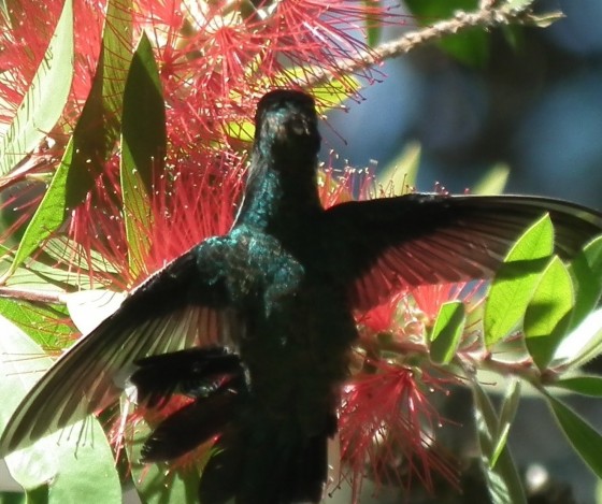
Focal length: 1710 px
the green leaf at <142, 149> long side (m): 0.047
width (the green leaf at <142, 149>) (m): 0.008
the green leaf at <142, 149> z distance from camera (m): 0.336
